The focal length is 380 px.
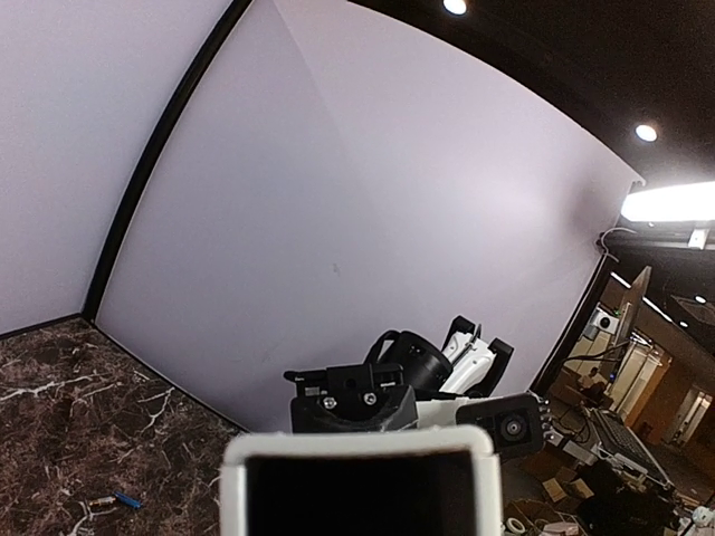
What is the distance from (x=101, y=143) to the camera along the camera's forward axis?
62.3cm

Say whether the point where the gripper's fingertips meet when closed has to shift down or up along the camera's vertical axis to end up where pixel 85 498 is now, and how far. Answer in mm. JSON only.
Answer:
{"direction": "down", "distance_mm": 259}

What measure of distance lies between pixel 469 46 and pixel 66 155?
3010 mm

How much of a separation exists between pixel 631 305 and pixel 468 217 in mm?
386

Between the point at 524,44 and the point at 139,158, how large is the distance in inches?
100.96

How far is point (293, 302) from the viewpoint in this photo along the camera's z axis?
2.606ft

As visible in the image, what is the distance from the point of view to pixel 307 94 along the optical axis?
756 millimetres

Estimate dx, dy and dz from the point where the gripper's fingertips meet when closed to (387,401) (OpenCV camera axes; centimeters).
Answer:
(2.0, 2.1, 11.6)

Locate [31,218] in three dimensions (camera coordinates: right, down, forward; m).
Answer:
(-0.574, -0.093, 0.526)

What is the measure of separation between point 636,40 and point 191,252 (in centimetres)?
252.7

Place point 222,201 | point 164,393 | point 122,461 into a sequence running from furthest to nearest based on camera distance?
point 222,201, point 164,393, point 122,461

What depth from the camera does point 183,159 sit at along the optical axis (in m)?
0.794

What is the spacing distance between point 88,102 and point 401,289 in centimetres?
70.9

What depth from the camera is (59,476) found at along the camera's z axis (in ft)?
1.226

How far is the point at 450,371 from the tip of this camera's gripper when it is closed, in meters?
0.232

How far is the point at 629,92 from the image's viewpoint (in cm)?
189.6

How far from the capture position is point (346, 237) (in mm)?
774

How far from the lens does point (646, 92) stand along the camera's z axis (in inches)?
70.11

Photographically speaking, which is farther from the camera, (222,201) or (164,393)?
(222,201)

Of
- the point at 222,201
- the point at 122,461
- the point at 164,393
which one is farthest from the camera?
the point at 222,201

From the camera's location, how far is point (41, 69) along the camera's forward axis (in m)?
0.397

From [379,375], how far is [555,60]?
284.1 centimetres

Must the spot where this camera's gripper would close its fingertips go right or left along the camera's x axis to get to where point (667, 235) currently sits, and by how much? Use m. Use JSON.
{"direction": "right", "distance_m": 0.531}

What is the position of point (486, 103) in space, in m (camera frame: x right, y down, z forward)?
(0.291, -0.349, 0.720)

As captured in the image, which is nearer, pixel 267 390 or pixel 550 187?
pixel 550 187

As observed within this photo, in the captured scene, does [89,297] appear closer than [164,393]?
No

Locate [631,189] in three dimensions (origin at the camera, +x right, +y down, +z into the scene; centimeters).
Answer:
(64.8, -18.3, 69.8)
